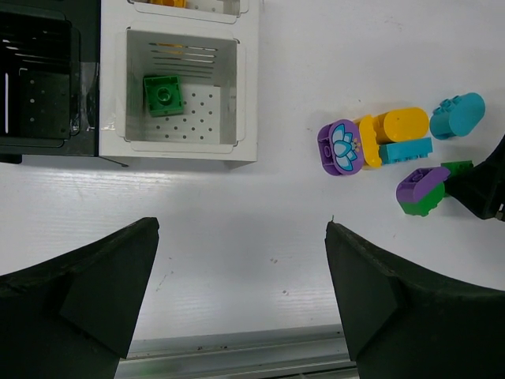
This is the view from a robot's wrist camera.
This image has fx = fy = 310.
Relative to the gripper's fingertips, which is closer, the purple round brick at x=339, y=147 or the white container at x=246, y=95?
the white container

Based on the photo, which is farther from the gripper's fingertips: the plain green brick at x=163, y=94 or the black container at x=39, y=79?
the black container

